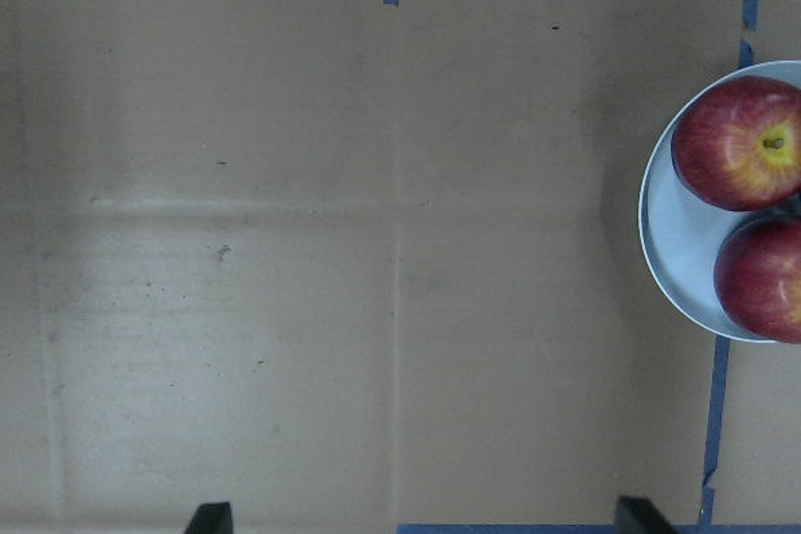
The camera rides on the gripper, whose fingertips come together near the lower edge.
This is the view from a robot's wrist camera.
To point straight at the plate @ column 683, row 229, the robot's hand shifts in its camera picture up.
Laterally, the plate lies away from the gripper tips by 19.5 cm to the right.
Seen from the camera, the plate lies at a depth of 41.8 cm.
